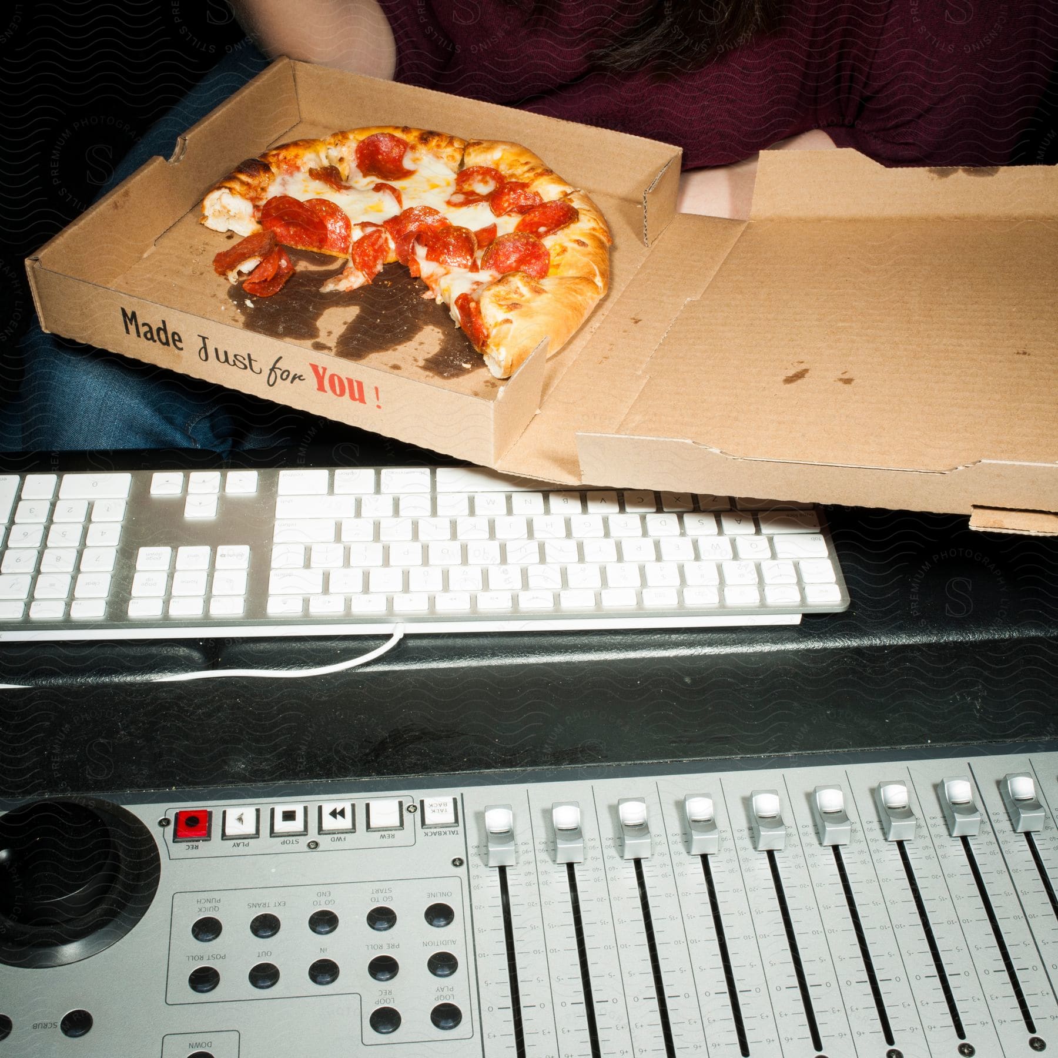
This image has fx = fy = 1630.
How far is the keyboard key located at (x=315, y=507) located from the half-eaten pizza located at (x=424, y=226) in centimeters? 19.9
What's your best estimate of how long the keyboard key located at (x=315, y=507) is in centimeters? 4.3
What's the biggest dimension of the half-eaten pizza located at (x=424, y=226) in centimeters? 23.8
What does the pepperoni slice located at (x=518, y=255) measure lengthwise in centimeters? 3.9
